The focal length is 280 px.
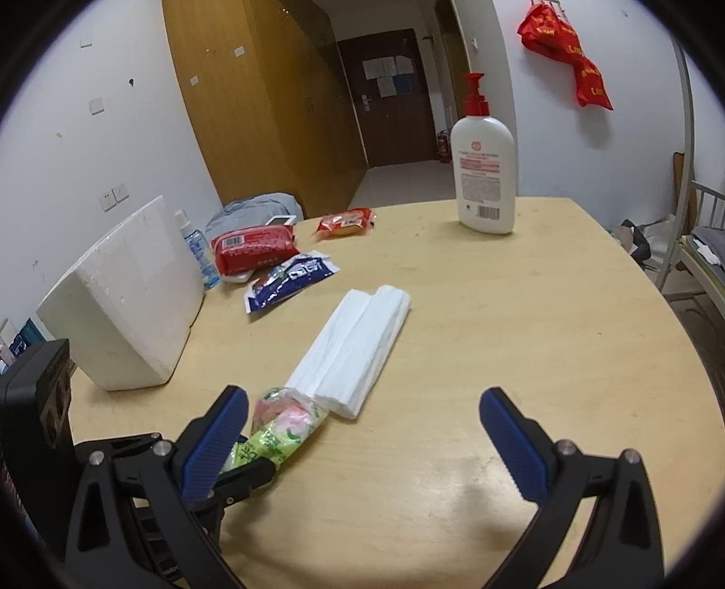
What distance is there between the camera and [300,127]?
155.5cm

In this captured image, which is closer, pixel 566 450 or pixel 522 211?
pixel 566 450

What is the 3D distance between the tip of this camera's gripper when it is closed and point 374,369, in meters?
0.063

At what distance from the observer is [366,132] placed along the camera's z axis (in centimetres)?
331.8

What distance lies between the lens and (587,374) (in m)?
0.151

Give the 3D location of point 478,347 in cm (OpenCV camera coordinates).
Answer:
(8.8, 3.0, 19.9)

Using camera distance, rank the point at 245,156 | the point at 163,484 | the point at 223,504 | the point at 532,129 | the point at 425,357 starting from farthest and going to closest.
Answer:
the point at 245,156 → the point at 532,129 → the point at 425,357 → the point at 223,504 → the point at 163,484

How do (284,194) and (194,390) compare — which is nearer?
(194,390)

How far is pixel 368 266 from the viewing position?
31.5 cm

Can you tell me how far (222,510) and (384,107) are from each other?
13.426ft

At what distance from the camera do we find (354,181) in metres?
2.836

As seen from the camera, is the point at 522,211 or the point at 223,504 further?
the point at 522,211

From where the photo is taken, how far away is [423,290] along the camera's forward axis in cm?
26.3

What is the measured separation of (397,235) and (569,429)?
0.984ft

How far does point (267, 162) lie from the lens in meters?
1.426

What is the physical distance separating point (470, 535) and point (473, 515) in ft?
0.042

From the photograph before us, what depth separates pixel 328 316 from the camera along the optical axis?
0.866 ft

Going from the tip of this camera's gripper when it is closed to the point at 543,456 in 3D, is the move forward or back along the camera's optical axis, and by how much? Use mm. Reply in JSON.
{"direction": "back", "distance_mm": 68}

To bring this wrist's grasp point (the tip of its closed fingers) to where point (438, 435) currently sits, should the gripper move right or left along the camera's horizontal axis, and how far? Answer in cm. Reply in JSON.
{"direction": "right", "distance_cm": 4.6}

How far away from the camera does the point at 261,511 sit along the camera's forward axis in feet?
0.442

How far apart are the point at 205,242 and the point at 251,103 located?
140.2cm

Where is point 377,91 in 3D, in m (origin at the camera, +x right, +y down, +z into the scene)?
(0.185, -2.907, 2.880)

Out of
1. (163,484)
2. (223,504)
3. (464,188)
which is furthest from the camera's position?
(464,188)

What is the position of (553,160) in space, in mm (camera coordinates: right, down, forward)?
(1006, -783, 1058)

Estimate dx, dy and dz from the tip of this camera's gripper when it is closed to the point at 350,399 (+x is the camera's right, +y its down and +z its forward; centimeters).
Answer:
(-0.9, 2.1, 4.0)

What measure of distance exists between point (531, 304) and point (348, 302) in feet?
0.551

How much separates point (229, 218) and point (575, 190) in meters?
2.051
